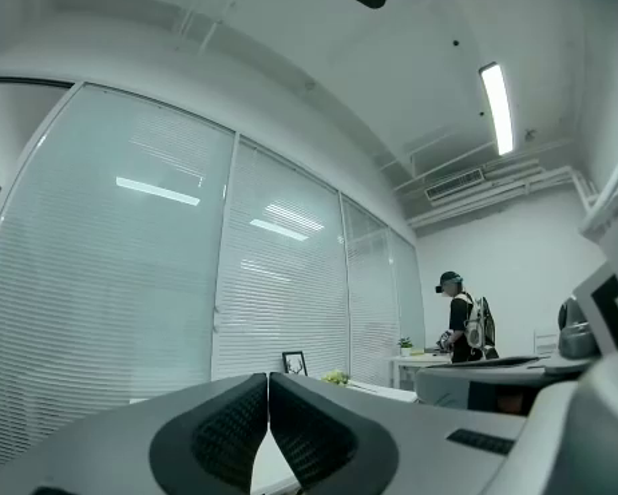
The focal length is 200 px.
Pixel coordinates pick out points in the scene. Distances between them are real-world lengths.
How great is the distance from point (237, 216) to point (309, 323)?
849 mm

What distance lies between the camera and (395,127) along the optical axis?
2.569 metres

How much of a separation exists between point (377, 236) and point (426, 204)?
5.897 feet

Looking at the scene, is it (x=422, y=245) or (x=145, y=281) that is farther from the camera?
(x=422, y=245)

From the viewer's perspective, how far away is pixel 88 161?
2.032 feet

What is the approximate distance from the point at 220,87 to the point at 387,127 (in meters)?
2.120

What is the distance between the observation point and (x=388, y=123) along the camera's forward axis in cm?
252.0

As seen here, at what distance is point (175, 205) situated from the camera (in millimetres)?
909

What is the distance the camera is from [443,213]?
310.8 centimetres

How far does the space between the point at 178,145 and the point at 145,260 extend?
29.86 inches

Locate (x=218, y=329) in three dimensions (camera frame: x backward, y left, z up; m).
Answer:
(-0.848, 0.425, -0.396)

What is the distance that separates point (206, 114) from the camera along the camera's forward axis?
121.3 cm

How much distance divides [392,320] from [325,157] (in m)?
1.950

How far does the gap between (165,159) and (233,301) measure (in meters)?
0.908

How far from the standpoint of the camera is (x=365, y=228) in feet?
7.633

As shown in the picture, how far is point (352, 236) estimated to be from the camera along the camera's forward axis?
204.8 centimetres

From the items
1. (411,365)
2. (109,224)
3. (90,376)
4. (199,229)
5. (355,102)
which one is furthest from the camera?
(355,102)

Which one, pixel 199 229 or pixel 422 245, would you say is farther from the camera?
pixel 422 245

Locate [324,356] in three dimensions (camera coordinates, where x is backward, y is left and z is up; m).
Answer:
(-1.322, -0.132, -0.765)

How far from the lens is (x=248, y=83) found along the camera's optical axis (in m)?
1.714

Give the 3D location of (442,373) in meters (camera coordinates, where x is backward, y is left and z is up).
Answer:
(-0.134, -0.110, -0.095)

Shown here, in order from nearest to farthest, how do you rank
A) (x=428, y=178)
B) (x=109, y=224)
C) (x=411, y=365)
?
(x=109, y=224) < (x=411, y=365) < (x=428, y=178)

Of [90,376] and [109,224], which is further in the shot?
[109,224]
